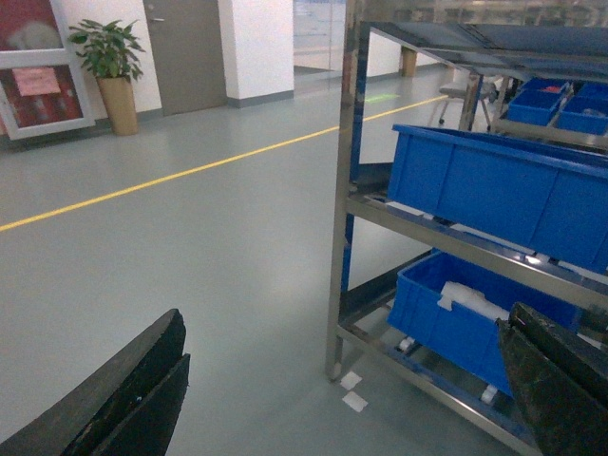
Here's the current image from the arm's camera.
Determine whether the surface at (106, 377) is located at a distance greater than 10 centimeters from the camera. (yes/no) no
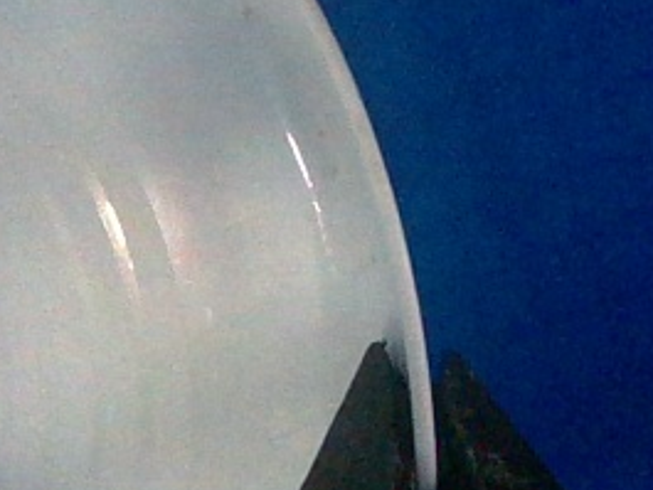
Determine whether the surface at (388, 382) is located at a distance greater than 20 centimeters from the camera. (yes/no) no
